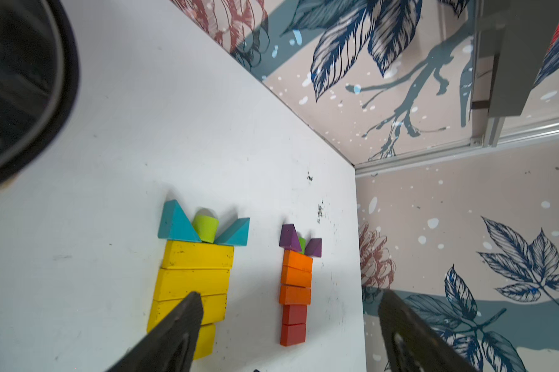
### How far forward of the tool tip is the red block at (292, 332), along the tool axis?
6.4 inches

